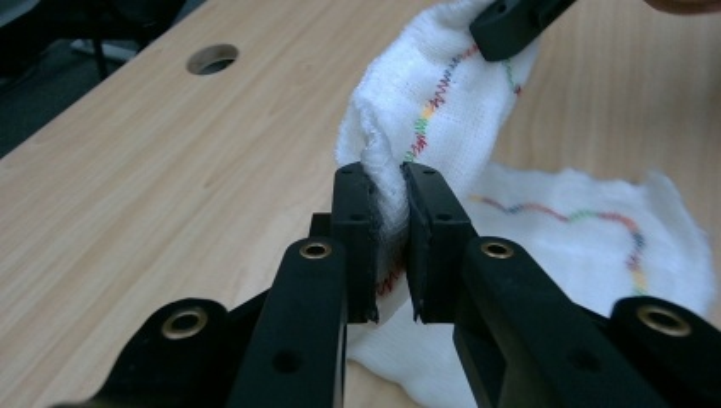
The distance between the lens and the multicoloured stitching at (x=424, y=128) is 12.1cm.
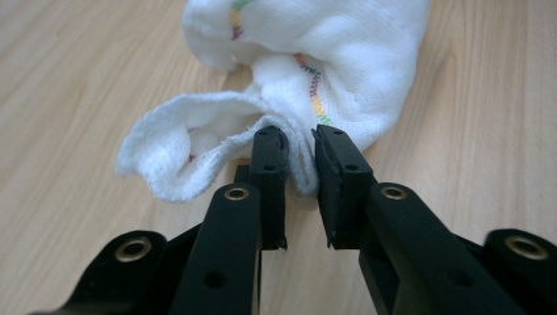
The distance between the lens and the spot at pixel (x=78, y=42) is 22.8cm.
